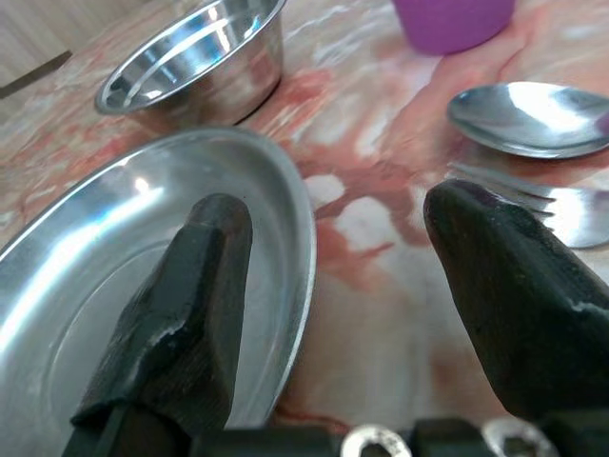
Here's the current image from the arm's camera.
Q1. Which of the plate located at (100, 290) and the fork located at (570, 205) is the camera farther from?
A1. the plate

Q2. How far is the spoon located at (528, 106) from where the picture was taken?
A2. approx. 14.5 centimeters

Q3. Is the spot at pixel (259, 321) more in the foreground than the spot at pixel (292, 358)? Write 1 for yes and 0 for no.
A3. 0

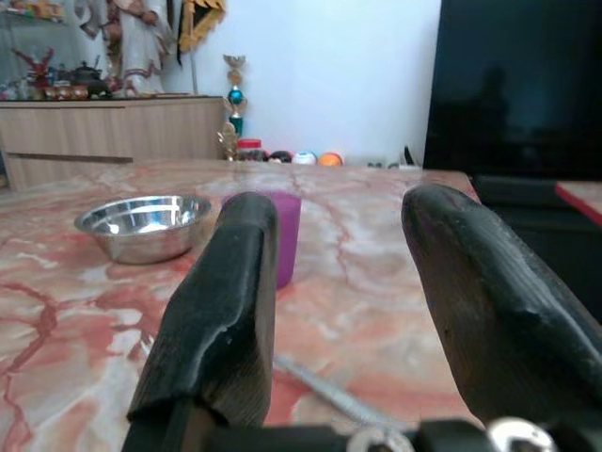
Q4. Which of the spot at pixel (51, 339) and the cutlery handle located at (329, 390) is the camera farther from?
A4. the spot at pixel (51, 339)

Q5. How far is the spot at pixel (404, 364) from where the picture was taken?
A5. approx. 26.5 centimeters

Q6. Is the spot at pixel (338, 347) more in the foreground than the spot at pixel (93, 266)? Write 1 for yes and 0 for no.
A6. 1

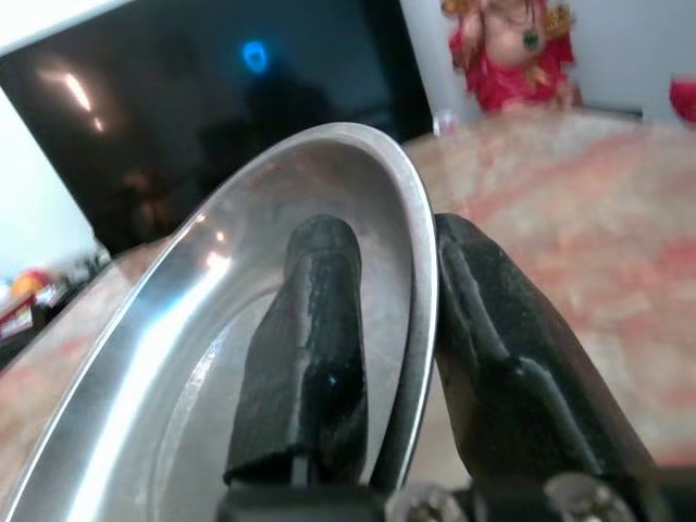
Q7. Which of the spot at pixel (322, 181) and the spot at pixel (662, 362) is the camera farther from?
A7. the spot at pixel (662, 362)

Q8. How far is the plate located at (207, 325) from where the picture was taken?
A8. approx. 21.2 centimeters

Q9. Is the spot at pixel (521, 213) more in the foreground than the spot at pixel (226, 477)? Write 1 for yes and 0 for no.
A9. 0

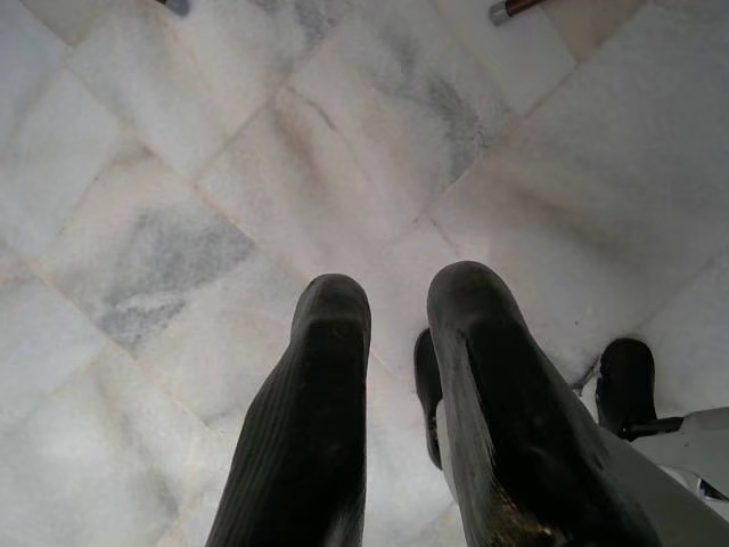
Q10. How far is the white marble floor located at (227, 171) from where the picture was taken?
A10. approx. 67.5 centimeters

